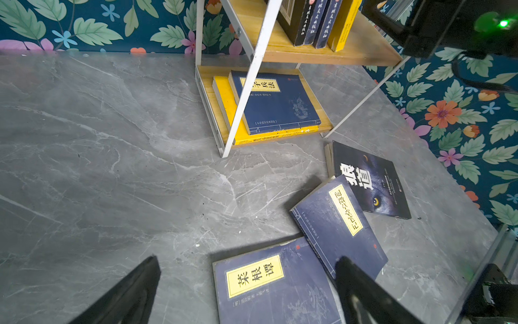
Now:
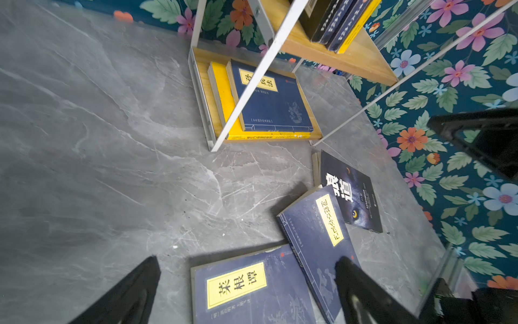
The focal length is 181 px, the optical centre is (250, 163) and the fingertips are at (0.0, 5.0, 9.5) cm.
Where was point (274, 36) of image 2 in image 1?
[253, 51]
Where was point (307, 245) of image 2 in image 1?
[323, 237]
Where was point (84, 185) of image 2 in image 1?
[120, 200]
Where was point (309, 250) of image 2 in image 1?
[325, 241]
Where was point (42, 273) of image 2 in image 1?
[97, 271]
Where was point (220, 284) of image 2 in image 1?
[239, 275]
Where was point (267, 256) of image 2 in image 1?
[283, 249]
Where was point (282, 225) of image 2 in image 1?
[295, 219]
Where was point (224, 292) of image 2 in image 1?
[243, 283]
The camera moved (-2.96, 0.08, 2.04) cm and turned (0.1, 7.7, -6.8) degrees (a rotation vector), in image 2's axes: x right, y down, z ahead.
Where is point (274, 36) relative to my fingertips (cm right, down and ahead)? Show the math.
In image 1: (253, 51)
Lens distortion: small
With the camera's turn undone = (253, 51) rotated by (-0.1, -7.7, 6.8) degrees = (242, 51)
Parallax in x = 242 - 274 = -32 px
Pixels from centre = 242 - 250 = -8 px
Depth = (focal length * move right - pixels from centre * move ahead) / parallax = (181 * (-2.96) - (-8) * 2.04) / (-32) = (-535.76 - (-16.32)) / (-32) = -519.44 / (-32) = 16.2 cm
Right of the camera: about 2.2 cm
Down from the camera: about -10.6 cm
Offset = (right, down, depth) - fingertips = (2.2, -10.6, 16.2) - (0.0, 5.0, 9.5) = (2.2, -15.6, 6.7) cm
Would the fingertips close on that exact spot? no
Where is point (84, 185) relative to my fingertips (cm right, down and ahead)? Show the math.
In image 1: (120, 200)
Lens distortion: small
With the camera's turn undone = (120, 200) rotated by (-0.1, -7.7, 6.8) degrees = (75, 186)
Parallax in x = 75 - 84 = -9 px, too small to triangulate
Estimated depth: about 21.9 cm
Right of the camera = (x - centre x) * depth / focal length = (84 - 250) * 21.9 / 181 = -20.1 cm
Down from the camera = (y - centre y) * depth / focal length = (185 - 163) * 21.9 / 181 = 2.7 cm
Offset = (right, down, depth) - fingertips = (-20.1, 2.7, 21.9) - (0.0, 5.0, 9.5) = (-20.1, -2.3, 12.4) cm
Would the fingertips close on that exact spot? no
